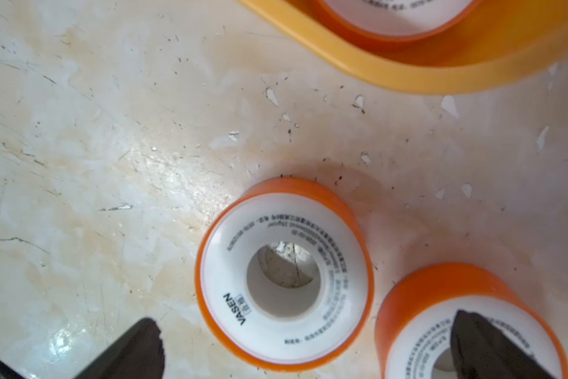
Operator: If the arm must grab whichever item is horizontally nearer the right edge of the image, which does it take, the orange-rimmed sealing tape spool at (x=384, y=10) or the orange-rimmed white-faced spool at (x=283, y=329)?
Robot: The orange-rimmed sealing tape spool.
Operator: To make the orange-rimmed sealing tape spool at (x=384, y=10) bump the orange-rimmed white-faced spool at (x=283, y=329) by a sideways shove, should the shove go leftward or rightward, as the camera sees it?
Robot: Leftward.
